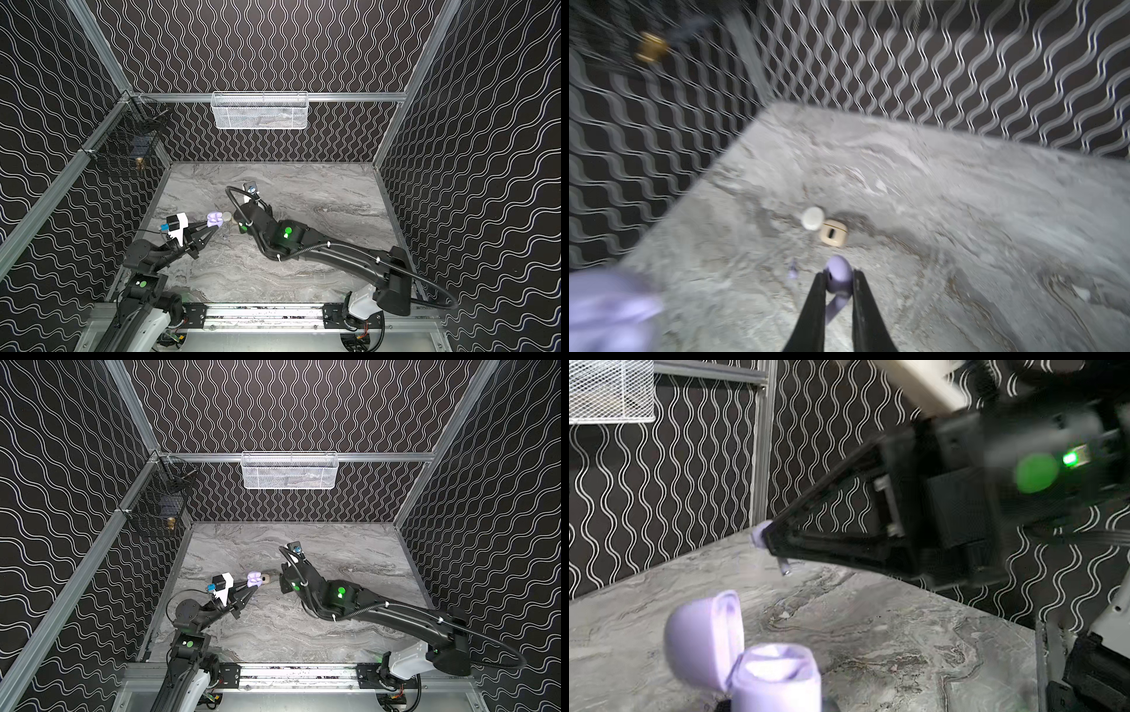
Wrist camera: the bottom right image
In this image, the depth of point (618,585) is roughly 23 in.
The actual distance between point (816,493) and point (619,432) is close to 24 in.
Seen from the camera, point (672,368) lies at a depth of 25 in.
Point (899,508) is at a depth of 6 in.
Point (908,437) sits 6 in from the camera.
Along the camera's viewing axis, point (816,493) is 7 in out.
